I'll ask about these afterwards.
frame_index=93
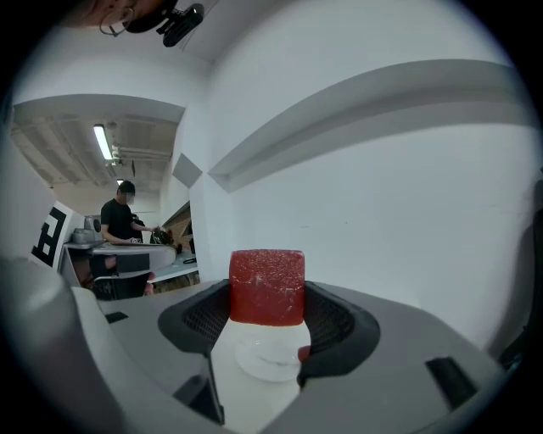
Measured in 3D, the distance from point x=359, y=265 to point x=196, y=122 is 130.1 cm.
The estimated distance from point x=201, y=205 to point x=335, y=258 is 84.8 cm.
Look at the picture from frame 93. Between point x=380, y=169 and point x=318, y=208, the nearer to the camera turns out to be point x=380, y=169.
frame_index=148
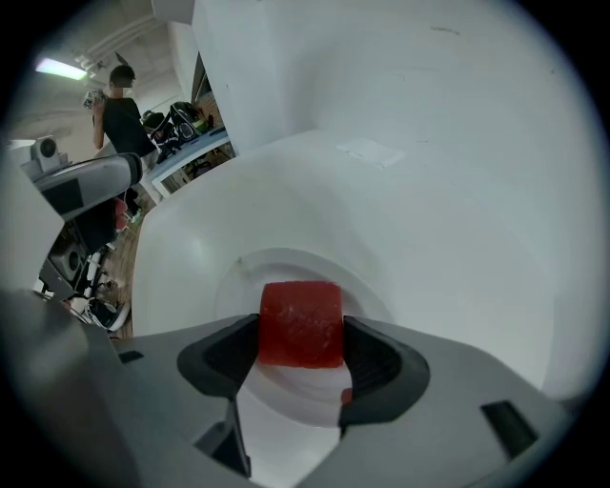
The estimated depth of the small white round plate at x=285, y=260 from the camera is 14.5 cm.
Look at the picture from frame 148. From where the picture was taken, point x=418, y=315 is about 10.5 cm away.
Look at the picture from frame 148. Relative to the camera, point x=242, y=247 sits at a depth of 17.6 cm.
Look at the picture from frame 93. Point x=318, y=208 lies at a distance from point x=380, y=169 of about 26.0 cm.
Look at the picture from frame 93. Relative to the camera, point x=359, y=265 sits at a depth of 38.9 cm.
